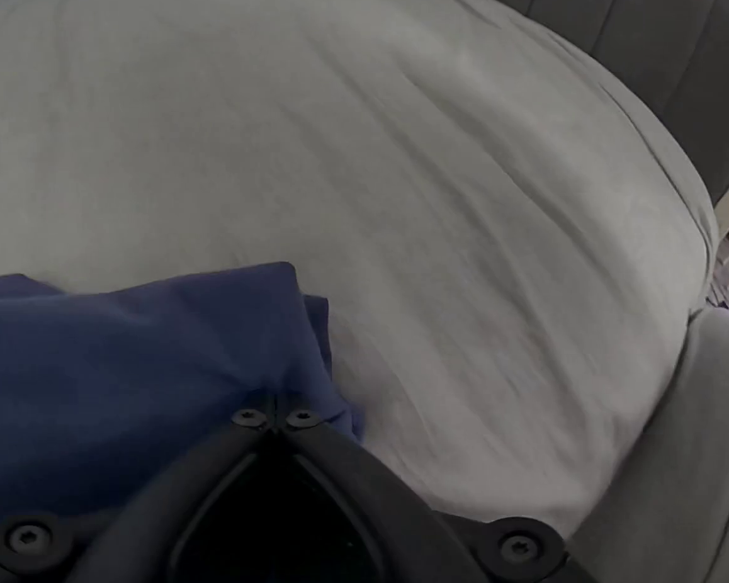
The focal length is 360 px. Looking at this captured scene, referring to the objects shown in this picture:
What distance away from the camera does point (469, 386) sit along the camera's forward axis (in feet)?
0.499

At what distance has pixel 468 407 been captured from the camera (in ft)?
0.485

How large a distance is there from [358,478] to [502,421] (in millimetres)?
100

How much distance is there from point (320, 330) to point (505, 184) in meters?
0.169

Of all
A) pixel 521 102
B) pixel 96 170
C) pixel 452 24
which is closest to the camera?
pixel 96 170

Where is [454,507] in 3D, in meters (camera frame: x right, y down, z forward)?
(0.039, 0.084, 0.124)

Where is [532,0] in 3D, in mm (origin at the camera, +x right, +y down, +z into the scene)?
(366, -524, 497)

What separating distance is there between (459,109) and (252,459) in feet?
0.959

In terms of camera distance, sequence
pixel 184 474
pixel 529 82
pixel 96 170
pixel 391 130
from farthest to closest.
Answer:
1. pixel 529 82
2. pixel 391 130
3. pixel 96 170
4. pixel 184 474

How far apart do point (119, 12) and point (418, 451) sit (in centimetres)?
47.8

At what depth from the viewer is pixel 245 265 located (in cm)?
14.4

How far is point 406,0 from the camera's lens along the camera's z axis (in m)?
0.443

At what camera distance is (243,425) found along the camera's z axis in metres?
0.089

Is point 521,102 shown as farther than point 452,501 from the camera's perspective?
Yes

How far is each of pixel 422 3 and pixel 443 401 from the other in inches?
23.14

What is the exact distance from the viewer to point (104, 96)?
0.549ft

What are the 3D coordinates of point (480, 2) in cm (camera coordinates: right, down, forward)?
(26.2, -53.0, 52.5)

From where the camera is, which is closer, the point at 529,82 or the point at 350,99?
the point at 350,99

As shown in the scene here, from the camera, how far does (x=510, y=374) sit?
160 mm

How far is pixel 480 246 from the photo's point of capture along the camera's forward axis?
19.2 cm

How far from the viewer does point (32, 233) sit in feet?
0.367

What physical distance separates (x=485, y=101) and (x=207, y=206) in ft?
0.908

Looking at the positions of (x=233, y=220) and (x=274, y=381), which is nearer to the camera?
(x=274, y=381)
